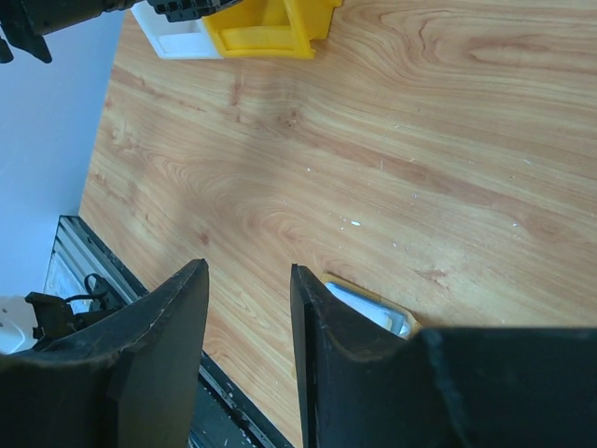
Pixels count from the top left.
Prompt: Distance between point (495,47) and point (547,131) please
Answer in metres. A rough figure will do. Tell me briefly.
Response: Straight-line distance, point (495,47) to point (547,131): 0.07 metres.

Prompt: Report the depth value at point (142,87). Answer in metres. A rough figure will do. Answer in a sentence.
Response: Point (142,87) is at a depth of 0.56 metres.

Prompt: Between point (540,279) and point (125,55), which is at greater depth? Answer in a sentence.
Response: Between point (540,279) and point (125,55), the more distant from the lens is point (125,55).

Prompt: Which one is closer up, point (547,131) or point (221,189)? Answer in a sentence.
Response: Depth-wise, of point (547,131) and point (221,189), the nearer is point (547,131).

